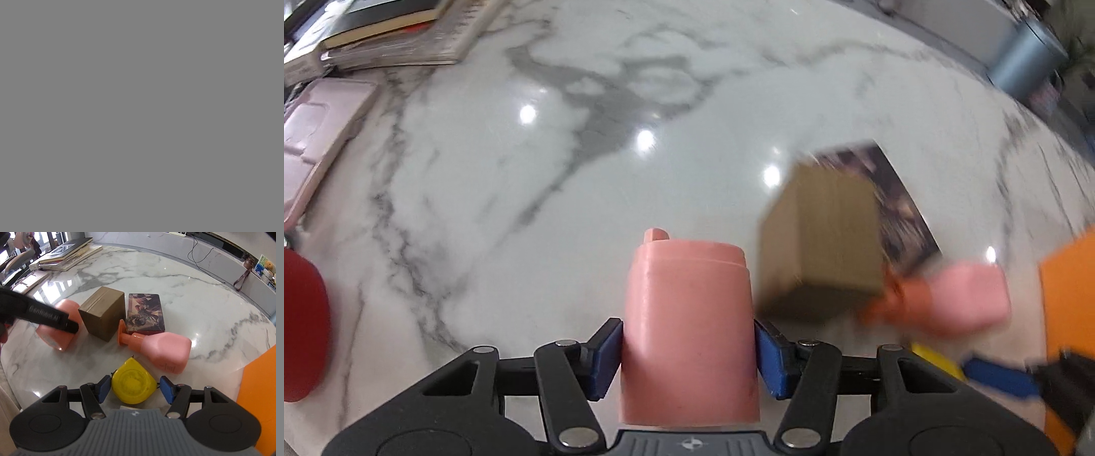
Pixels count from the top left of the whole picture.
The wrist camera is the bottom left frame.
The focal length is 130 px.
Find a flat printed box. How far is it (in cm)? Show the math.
Pixel: (144, 312)
Opposite edges: (127, 313), (162, 314)
Apparent size = sqrt((162 - 127)^2 + (314 - 313)^2) = 35 px
True size ≈ 5.7 cm
Depth = focal length * true size / apparent size = 130 * 5.7 / 35 = 21.2 cm
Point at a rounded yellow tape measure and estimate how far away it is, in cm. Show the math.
Pixel: (134, 384)
Opposite edges: (117, 369), (146, 399)
Apparent size = sqrt((146 - 117)^2 + (399 - 369)^2) = 42 px
True size ≈ 4.7 cm
Depth = focal length * true size / apparent size = 130 * 4.7 / 42 = 14.5 cm
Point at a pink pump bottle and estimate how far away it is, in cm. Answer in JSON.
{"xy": [162, 349], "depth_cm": 15.2}
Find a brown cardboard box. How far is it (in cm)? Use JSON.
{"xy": [103, 315], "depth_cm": 15.5}
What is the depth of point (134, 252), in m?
0.39
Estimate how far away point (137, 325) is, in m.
0.19
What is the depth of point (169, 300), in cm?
25.4
